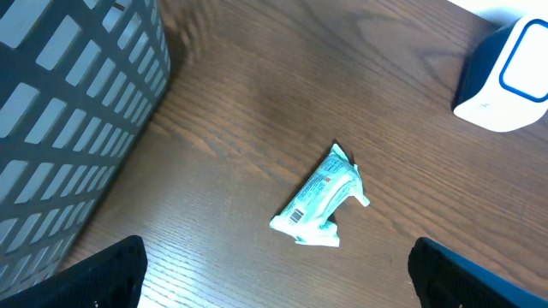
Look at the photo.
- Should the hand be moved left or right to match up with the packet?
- Right
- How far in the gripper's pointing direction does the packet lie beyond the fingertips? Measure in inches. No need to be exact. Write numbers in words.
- Eight inches
